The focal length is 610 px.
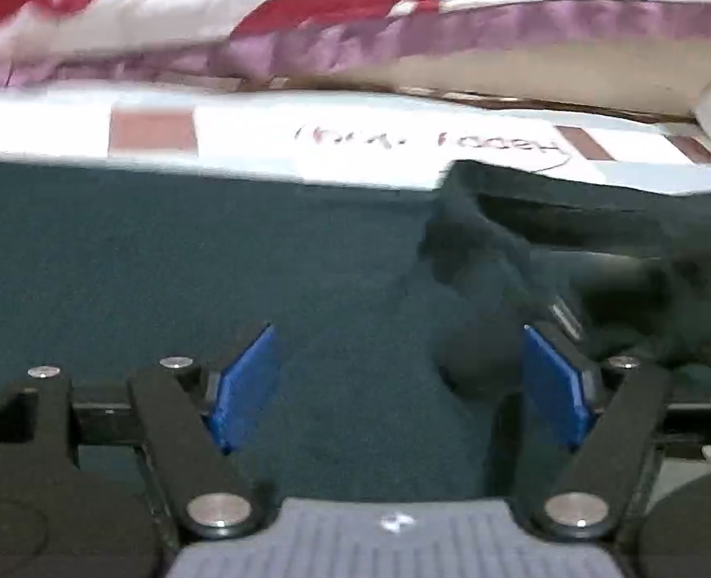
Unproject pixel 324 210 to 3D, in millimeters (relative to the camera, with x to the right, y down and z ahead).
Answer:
(-21, -51, 398)

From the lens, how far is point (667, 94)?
2.185ft

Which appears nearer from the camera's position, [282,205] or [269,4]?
[282,205]

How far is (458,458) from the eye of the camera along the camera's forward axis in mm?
275

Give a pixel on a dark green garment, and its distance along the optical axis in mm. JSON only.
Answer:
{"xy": [157, 266], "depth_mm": 327}

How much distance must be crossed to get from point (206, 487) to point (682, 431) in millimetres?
73

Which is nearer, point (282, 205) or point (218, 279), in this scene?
point (218, 279)

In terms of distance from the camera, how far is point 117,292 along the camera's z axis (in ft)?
1.001

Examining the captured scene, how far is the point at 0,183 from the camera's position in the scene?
33.3 centimetres

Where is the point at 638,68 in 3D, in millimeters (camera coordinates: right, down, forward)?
(330, -249, 622)

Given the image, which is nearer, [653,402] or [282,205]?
[653,402]

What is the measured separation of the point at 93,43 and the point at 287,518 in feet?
1.588

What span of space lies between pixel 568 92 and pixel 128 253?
506mm

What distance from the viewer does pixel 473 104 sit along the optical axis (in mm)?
579

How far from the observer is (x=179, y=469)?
7.5 cm

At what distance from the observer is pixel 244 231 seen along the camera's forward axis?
366 millimetres

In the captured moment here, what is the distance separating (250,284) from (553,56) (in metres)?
0.433

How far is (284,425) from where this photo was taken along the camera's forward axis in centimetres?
27.2
